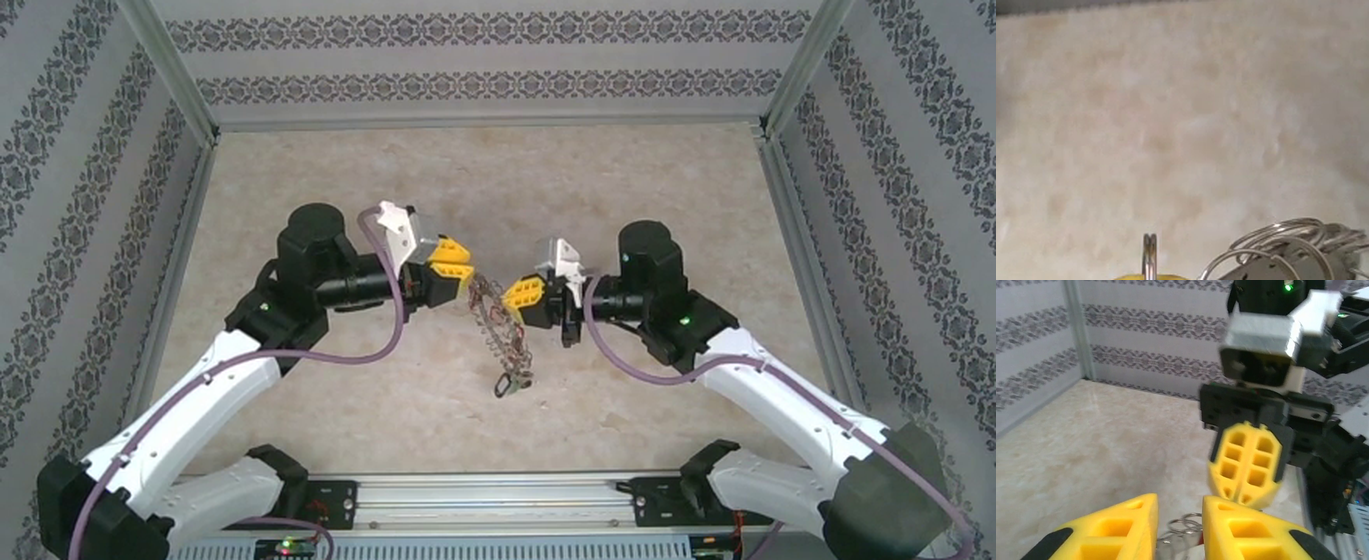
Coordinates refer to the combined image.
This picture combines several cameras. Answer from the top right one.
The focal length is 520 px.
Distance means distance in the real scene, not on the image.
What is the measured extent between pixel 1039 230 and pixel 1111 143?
0.362 ft

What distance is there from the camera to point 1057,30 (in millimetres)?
634

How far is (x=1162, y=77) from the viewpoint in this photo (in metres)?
0.561

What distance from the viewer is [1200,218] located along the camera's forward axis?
0.423 m

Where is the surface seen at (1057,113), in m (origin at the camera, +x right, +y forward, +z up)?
(-0.125, 0.517, 0.027)

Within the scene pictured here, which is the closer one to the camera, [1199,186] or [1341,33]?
[1199,186]

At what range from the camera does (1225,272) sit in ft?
1.269

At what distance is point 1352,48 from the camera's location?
1.974 ft

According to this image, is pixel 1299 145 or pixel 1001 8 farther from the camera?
pixel 1001 8

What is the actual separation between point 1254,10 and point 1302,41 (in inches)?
3.50

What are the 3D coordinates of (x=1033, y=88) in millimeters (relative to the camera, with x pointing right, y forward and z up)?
(-159, 546, 55)

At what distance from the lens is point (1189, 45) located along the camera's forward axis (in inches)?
23.94

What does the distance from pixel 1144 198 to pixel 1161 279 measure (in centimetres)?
35.0

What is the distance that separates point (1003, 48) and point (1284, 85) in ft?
1.075

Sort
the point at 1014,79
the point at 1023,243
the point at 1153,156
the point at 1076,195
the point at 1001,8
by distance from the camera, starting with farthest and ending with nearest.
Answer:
the point at 1001,8 → the point at 1014,79 → the point at 1153,156 → the point at 1076,195 → the point at 1023,243

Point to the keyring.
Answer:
(1308,267)

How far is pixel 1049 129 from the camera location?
1.640ft

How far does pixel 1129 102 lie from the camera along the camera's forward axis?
530mm
